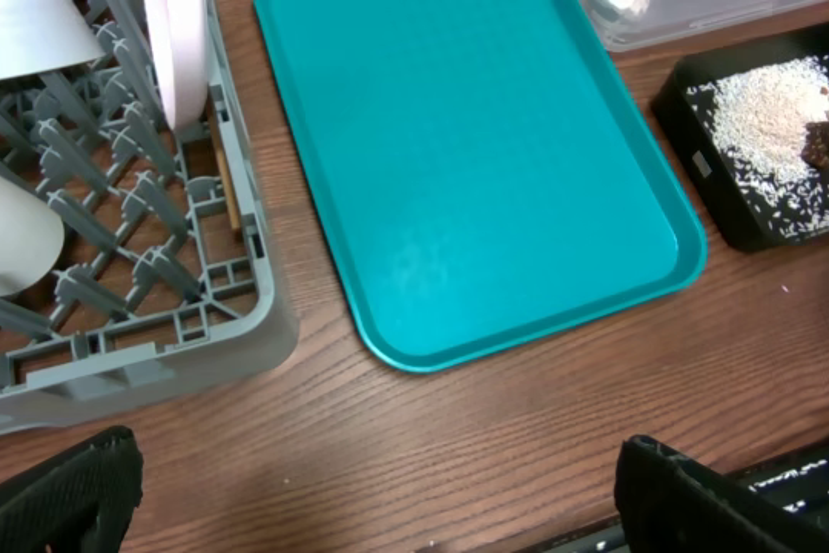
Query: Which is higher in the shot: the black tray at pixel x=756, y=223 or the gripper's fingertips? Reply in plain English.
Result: The black tray at pixel x=756, y=223 is higher in the shot.
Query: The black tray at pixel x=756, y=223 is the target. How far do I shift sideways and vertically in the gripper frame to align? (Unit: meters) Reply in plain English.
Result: To center the black tray at pixel x=756, y=223 on the tool axis, the gripper moves 0.299 meters right and 0.062 meters down.
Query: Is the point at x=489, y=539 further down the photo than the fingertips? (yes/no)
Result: Yes.
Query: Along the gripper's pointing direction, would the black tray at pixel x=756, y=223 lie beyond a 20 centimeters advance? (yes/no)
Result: Yes
